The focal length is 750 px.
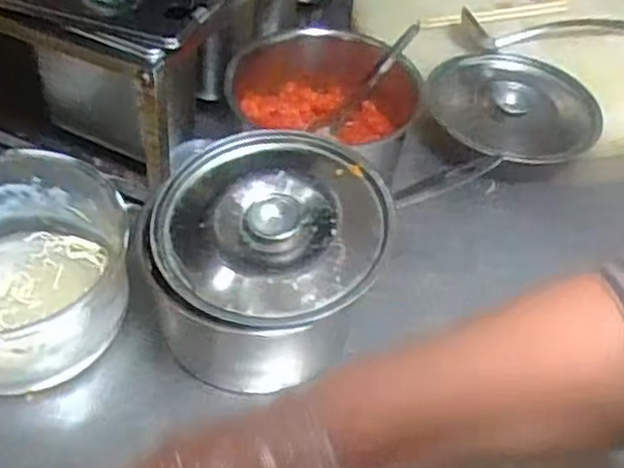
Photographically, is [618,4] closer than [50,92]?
No

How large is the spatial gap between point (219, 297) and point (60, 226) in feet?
0.649

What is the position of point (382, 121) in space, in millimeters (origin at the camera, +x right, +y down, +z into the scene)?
(70, -112, 747)

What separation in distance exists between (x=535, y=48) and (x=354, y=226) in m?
0.436

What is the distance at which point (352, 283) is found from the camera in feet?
1.695

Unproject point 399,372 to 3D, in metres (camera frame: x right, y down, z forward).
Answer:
(0.038, 0.060, 0.326)

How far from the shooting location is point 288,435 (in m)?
0.296

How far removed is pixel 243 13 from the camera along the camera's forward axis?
82.3 cm

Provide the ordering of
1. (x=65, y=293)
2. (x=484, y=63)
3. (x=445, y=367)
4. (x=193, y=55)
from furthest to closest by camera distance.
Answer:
1. (x=484, y=63)
2. (x=193, y=55)
3. (x=65, y=293)
4. (x=445, y=367)

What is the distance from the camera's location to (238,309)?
507mm

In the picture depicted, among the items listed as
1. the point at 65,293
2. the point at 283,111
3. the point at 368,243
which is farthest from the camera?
the point at 283,111

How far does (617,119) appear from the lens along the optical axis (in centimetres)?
76.9

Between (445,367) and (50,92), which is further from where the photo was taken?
(50,92)

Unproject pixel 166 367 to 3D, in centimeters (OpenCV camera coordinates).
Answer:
(-11.0, 10.1, 56.5)

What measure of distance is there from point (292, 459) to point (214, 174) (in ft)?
1.049

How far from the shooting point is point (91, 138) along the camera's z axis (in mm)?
707

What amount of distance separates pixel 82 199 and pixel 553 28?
1.923ft

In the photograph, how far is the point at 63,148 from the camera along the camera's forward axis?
2.334ft

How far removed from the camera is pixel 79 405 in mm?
556

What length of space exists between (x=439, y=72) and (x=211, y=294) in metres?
0.427

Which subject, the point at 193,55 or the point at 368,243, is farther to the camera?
the point at 193,55

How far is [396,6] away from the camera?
0.925 metres

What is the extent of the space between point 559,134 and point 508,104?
0.059 m
